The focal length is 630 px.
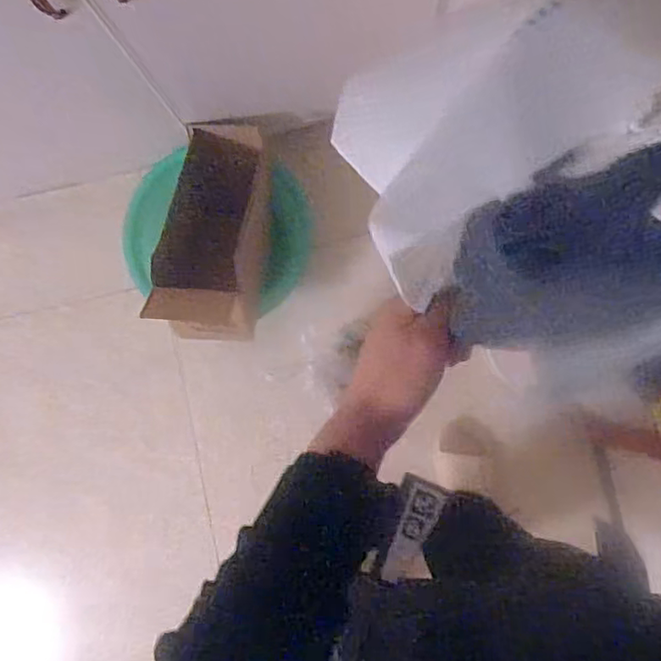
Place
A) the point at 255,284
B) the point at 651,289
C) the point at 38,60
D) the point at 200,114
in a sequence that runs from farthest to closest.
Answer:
the point at 38,60
the point at 255,284
the point at 200,114
the point at 651,289

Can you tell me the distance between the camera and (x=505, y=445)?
1.299 meters

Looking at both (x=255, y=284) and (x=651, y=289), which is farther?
(x=255, y=284)

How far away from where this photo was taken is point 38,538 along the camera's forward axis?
1735 millimetres

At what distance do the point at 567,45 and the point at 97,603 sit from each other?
72.33 inches

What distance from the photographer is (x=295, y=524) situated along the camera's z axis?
1.295 ft

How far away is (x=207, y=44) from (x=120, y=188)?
70.6cm

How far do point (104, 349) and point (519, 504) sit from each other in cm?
113.7

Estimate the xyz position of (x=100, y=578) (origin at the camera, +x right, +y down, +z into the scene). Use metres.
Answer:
(-0.635, 0.684, 1.748)

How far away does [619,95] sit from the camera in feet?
1.085

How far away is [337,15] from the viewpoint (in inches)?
45.56

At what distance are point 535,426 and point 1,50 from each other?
138.9cm

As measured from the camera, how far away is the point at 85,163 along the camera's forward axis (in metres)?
1.579

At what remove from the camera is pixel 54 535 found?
1704mm

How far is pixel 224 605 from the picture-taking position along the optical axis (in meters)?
0.369

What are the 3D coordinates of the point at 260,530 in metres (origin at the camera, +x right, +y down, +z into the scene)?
(-0.043, 0.123, 0.390)

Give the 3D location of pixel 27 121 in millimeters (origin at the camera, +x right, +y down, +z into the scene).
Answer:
(-698, -481, 1460)

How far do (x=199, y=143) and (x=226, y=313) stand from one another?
0.304 metres

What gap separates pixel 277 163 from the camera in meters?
1.212

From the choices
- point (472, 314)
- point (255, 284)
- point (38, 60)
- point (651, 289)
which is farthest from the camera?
point (38, 60)

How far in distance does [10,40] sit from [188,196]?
67.6cm

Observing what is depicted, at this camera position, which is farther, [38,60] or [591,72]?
[38,60]

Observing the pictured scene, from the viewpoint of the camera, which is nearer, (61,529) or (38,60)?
(38,60)
